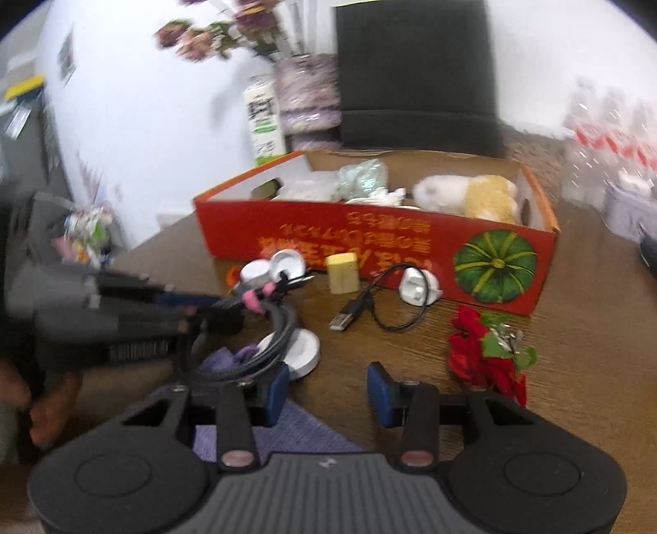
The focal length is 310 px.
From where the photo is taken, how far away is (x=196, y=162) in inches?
33.09

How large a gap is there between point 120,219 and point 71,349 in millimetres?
1721

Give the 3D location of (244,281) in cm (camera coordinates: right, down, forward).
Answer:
(-7.5, -1.3, 26.3)

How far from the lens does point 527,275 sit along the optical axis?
17.4 cm

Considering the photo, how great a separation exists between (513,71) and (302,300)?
1.652 feet

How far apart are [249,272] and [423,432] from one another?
0.758 ft

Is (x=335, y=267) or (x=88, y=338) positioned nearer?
(x=88, y=338)

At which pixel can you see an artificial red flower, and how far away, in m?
[485,353], 0.127 m

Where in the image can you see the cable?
[267,329]

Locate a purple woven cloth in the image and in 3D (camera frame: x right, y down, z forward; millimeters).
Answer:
[296,427], at (-17, 67, 145)

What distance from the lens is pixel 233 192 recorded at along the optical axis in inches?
12.94

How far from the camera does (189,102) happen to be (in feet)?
2.328

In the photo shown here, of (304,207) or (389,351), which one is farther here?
(304,207)

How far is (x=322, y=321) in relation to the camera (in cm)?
22.1

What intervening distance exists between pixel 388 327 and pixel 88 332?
0.179 m

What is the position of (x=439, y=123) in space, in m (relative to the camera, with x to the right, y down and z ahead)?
(0.159, -0.251, 0.371)

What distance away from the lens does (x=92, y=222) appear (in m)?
1.210

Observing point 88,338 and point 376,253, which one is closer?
point 88,338

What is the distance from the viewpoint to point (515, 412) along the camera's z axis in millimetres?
71

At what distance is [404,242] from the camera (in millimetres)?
206
